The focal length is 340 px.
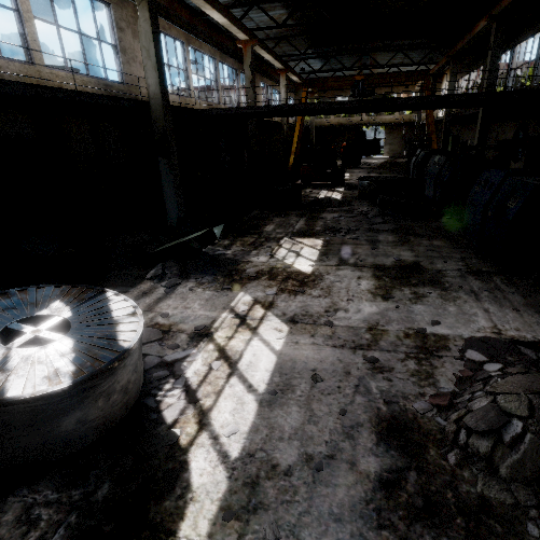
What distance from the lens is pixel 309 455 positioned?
10.7 ft

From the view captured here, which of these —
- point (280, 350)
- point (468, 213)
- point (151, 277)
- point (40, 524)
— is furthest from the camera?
point (468, 213)

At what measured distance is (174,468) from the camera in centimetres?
322

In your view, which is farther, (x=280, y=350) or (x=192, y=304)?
(x=192, y=304)

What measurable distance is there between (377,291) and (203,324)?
3.32 meters

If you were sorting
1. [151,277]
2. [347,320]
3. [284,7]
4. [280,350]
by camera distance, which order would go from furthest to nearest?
[284,7] > [151,277] > [347,320] > [280,350]

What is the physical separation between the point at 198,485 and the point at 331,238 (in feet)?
26.2

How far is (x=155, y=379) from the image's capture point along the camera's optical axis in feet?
14.5

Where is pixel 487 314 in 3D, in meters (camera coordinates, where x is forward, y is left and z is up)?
(5.53, -3.58, -0.73)

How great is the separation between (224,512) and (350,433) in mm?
1390

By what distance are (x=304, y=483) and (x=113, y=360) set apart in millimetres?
2096

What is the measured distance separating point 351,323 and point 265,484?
2996 millimetres

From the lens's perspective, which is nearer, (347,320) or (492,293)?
(347,320)

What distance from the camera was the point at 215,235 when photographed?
27.2 ft

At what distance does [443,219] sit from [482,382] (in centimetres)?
920

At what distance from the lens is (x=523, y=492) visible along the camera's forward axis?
274cm

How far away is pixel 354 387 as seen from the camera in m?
4.09

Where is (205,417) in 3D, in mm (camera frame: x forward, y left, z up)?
(3789, 702, -1619)

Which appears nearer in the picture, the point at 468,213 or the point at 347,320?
the point at 347,320

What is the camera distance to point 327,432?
11.4 feet

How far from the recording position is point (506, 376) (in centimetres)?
371

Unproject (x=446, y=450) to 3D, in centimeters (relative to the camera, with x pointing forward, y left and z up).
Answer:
(320, -168, -171)

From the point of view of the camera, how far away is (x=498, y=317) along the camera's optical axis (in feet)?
17.8
